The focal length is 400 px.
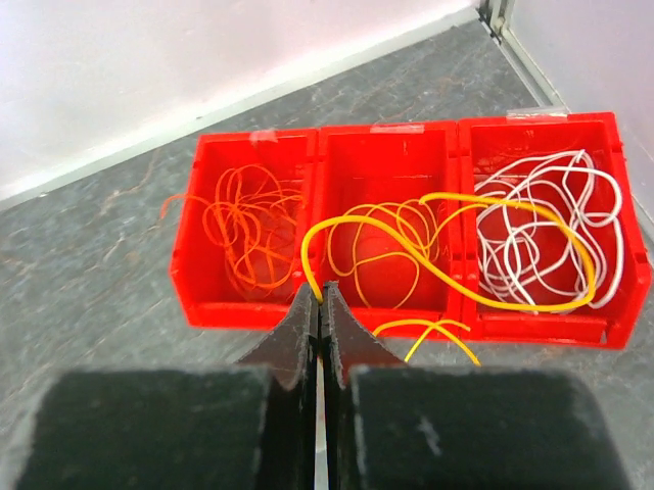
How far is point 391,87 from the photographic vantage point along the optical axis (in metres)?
0.46

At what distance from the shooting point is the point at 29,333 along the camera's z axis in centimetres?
44.0

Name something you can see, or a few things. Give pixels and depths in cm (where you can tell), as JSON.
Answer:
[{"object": "yellow cable", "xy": [530, 307]}, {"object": "red bin", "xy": [388, 130], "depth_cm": 34.3}]

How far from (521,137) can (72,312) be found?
1.600ft

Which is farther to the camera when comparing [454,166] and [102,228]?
[102,228]

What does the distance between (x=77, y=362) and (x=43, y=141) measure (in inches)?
10.72

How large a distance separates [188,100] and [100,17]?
5.07 inches

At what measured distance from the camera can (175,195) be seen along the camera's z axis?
0.47 metres

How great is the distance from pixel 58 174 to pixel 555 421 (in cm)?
61.9

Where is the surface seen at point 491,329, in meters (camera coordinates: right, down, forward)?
(0.129, 0.065, 0.310)

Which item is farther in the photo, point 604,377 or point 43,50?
point 43,50

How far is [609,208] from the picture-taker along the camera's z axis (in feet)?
0.96

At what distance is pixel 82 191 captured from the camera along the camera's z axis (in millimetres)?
499

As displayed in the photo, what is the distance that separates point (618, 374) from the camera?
31.7 cm

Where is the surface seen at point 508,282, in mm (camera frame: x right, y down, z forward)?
(158, 32, 343)

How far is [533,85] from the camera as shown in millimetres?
452

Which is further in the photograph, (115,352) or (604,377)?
(115,352)

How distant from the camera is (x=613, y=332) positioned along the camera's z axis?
29.0cm
